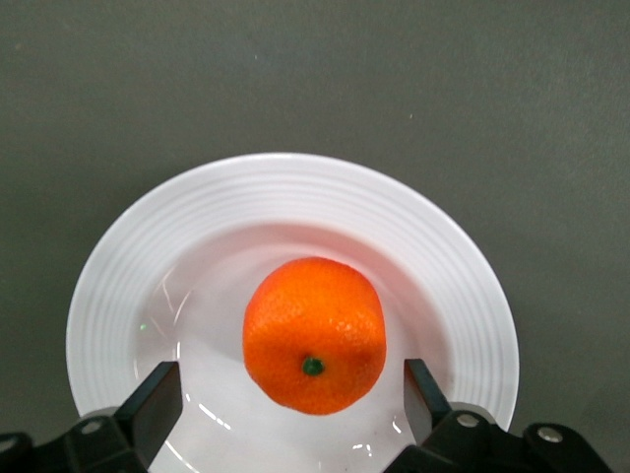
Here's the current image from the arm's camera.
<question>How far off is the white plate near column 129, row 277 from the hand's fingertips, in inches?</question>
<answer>3.7in</answer>
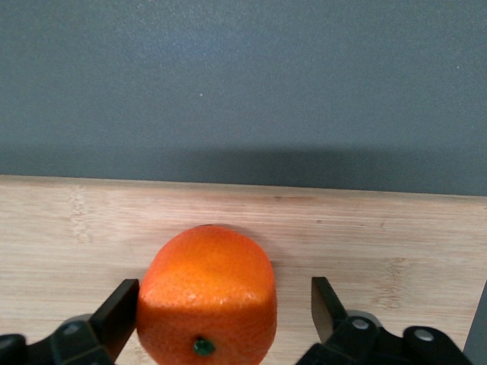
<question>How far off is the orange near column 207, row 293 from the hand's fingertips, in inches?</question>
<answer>1.8in</answer>
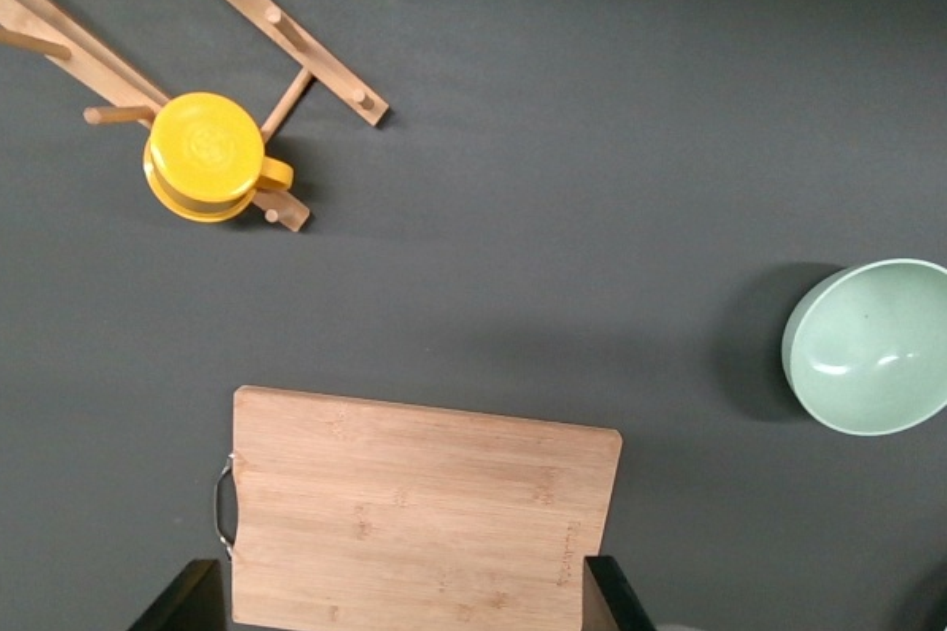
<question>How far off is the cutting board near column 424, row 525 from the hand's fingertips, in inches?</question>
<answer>15.4in</answer>
